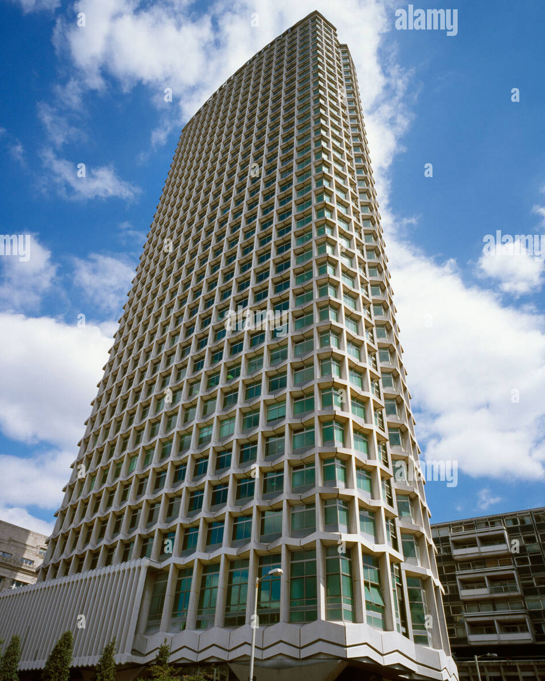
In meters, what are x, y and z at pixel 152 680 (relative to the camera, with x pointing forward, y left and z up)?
(27.51, 6.41, -18.12)

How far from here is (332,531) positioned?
31.7 metres

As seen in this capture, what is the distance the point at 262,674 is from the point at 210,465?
14585 millimetres

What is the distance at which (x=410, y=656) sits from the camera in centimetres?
2991

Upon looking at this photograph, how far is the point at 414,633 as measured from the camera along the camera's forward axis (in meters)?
32.9

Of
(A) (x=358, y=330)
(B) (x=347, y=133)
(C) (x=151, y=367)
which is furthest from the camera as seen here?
(B) (x=347, y=133)

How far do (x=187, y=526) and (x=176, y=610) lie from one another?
5656 millimetres

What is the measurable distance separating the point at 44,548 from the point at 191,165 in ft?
185

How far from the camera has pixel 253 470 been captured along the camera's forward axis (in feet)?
122

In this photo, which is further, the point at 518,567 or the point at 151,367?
the point at 518,567

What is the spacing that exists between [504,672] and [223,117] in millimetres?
82189

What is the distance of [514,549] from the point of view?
224 feet

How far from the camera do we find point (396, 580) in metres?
33.4

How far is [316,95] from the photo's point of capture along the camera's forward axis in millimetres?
65606

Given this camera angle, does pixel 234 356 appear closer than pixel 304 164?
Yes

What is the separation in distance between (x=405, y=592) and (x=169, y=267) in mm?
45137

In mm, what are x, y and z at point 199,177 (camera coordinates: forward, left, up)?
(72863, 10203, 22680)

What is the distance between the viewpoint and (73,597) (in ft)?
130

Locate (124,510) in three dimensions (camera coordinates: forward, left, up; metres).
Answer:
(44.37, 12.75, -14.54)

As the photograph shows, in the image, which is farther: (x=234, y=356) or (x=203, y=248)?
(x=203, y=248)

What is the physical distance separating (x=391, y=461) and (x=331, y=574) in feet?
41.7

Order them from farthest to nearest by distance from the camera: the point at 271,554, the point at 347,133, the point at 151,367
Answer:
the point at 347,133 > the point at 151,367 > the point at 271,554

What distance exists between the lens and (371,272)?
53.1 meters
